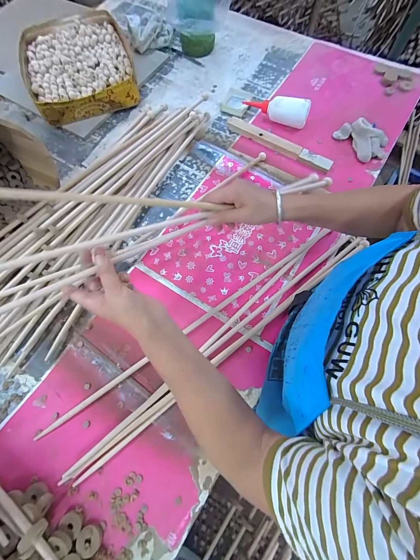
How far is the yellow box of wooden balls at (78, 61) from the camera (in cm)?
71.8
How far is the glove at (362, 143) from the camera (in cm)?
61.5
